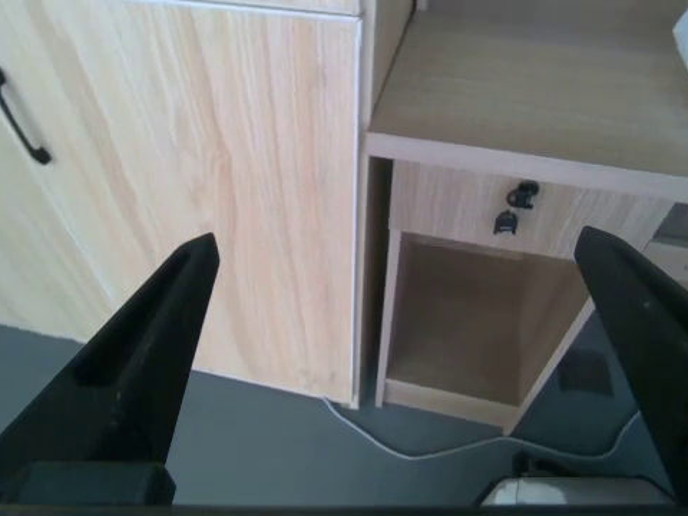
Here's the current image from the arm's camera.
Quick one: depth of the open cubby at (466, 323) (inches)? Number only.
40.0
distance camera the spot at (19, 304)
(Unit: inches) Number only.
39.6
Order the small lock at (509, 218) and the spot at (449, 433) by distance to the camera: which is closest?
small lock at (509, 218)
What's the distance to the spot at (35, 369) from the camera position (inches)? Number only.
43.9
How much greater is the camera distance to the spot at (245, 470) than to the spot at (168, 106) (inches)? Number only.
17.7
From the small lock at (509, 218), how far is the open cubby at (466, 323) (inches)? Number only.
21.5
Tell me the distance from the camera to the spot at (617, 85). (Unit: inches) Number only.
21.5
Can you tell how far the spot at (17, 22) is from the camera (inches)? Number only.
19.0
